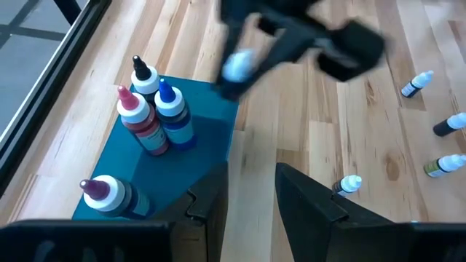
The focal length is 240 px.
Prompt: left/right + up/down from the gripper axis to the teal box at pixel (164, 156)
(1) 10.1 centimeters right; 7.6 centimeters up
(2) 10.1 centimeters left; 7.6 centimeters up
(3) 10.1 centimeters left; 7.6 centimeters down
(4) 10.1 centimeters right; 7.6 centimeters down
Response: (3)

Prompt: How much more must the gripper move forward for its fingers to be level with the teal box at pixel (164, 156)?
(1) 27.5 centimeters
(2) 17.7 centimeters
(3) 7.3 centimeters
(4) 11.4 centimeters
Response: (2)

